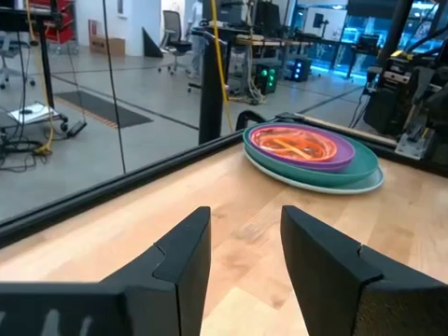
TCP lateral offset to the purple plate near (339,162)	19.3 centimetres right.
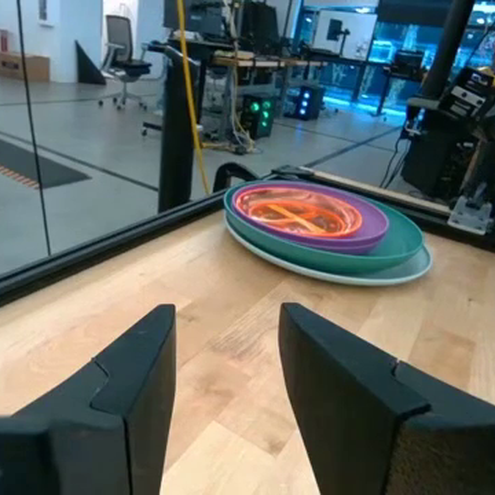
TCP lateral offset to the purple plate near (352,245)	17.6 centimetres right.
